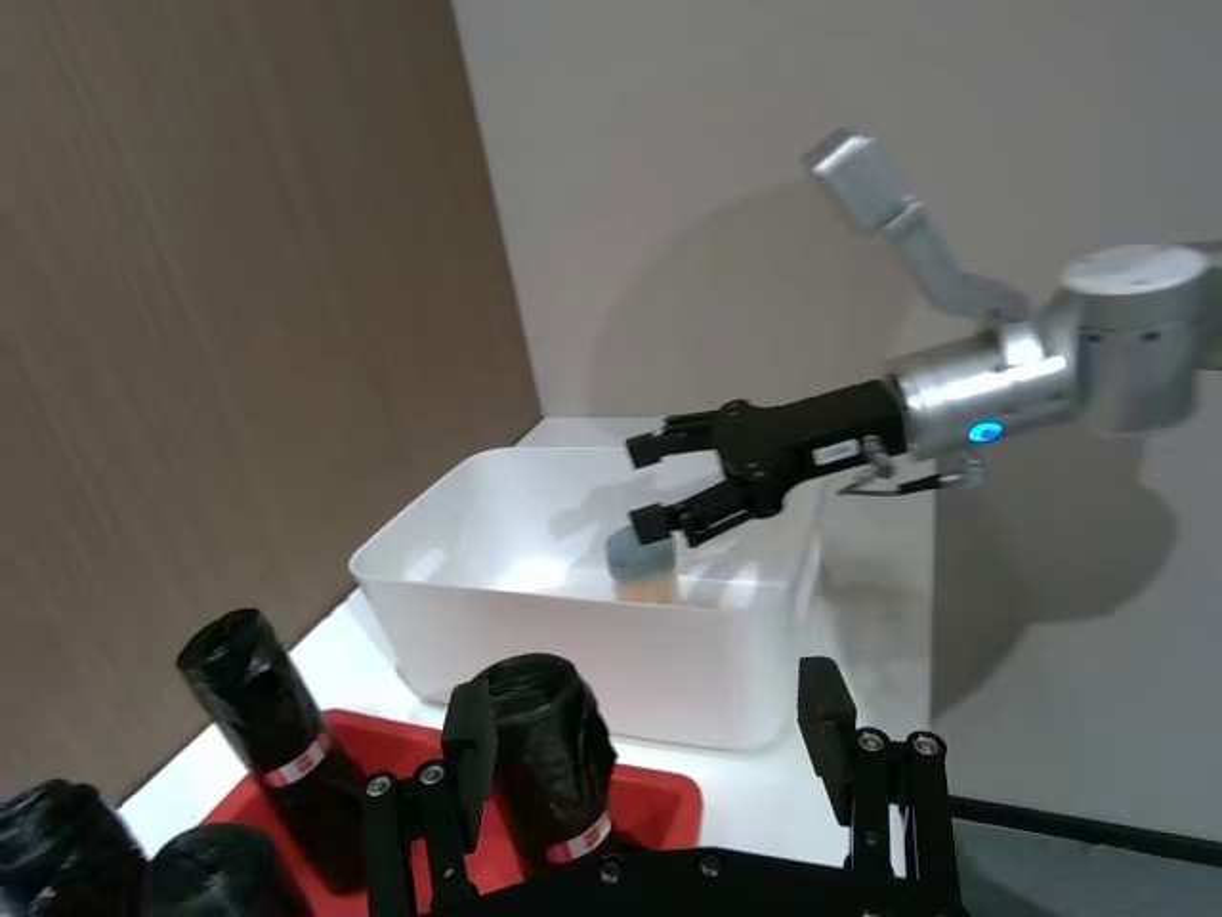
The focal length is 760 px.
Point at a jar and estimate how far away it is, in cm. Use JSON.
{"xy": [638, 564], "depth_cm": 51.6}
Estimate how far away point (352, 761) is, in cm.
39.6
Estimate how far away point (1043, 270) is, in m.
0.73
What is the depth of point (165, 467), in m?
0.52
